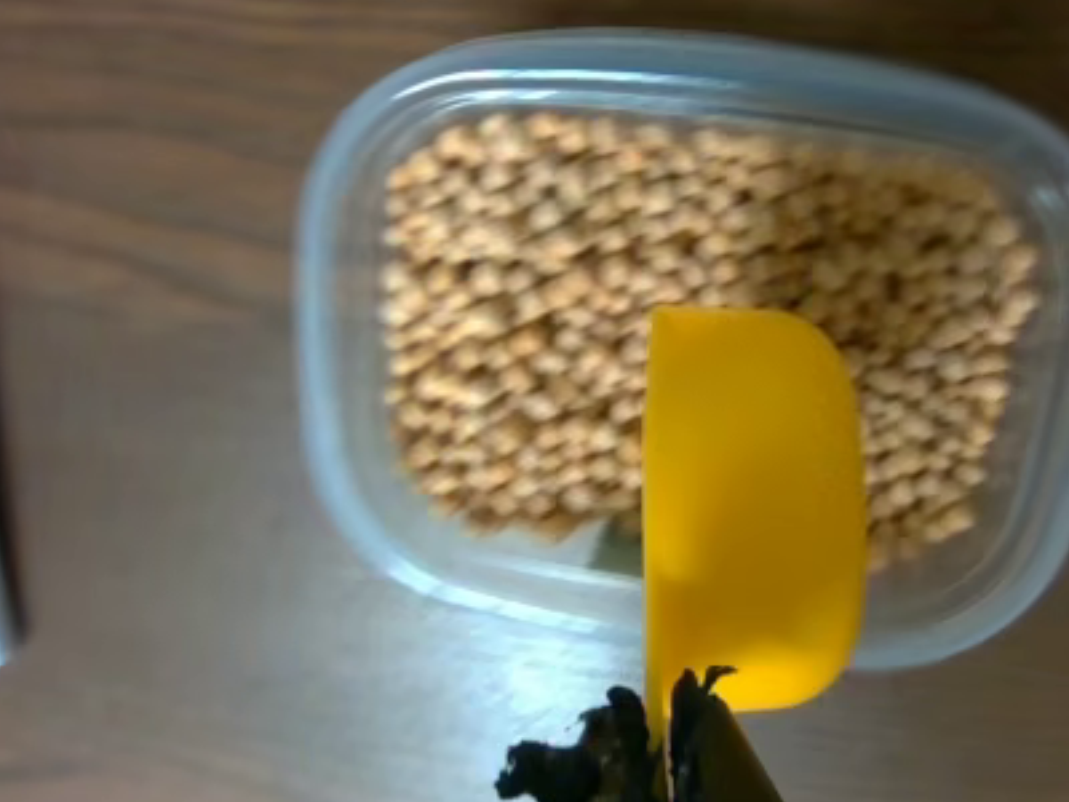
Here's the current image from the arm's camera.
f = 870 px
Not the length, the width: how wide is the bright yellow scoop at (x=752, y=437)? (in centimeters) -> 2.9 cm
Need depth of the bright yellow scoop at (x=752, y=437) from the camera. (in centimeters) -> 11.2 cm
